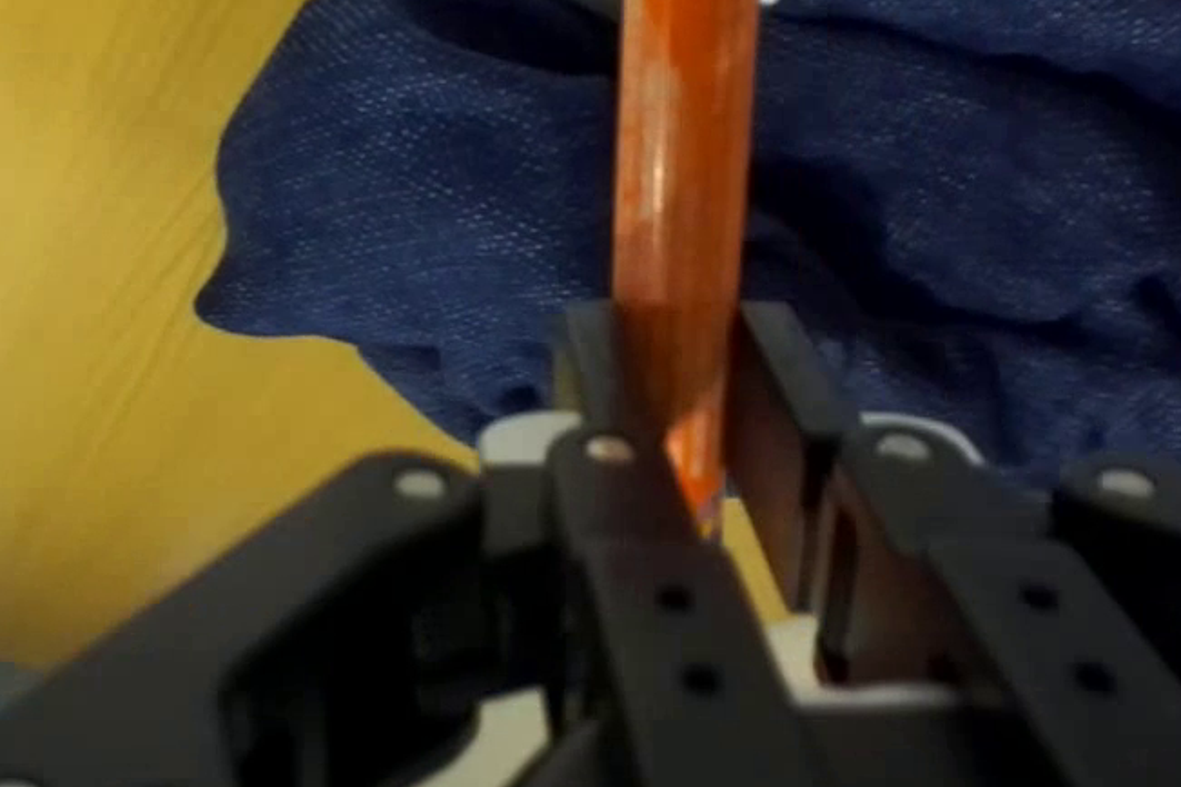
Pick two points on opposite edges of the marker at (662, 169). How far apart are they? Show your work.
Real size ≈ 1.6 cm
Endpoints: (613, 167), (747, 175)
Apparent size = √((747 - 613)² + (175 - 167)²) = 134 px
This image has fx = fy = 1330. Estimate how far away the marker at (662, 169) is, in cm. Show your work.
Depth = focal length · real size / apparent size = 1330 · 1.6 / 134 = 15.9 cm
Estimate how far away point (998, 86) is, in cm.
40.7
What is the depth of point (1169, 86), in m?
0.393
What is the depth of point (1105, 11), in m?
0.358
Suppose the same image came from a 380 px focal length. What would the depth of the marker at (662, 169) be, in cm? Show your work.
Depth = focal length · real size / apparent size = 380 · 1.6 / 134 = 4.5 cm
